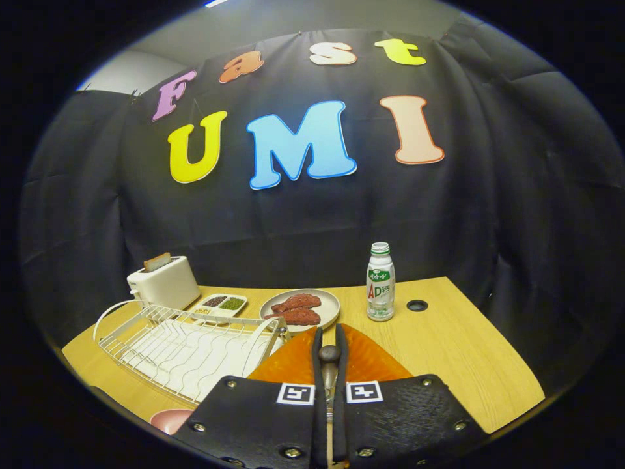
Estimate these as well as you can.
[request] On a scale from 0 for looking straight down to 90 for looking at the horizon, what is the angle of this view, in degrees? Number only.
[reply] 79
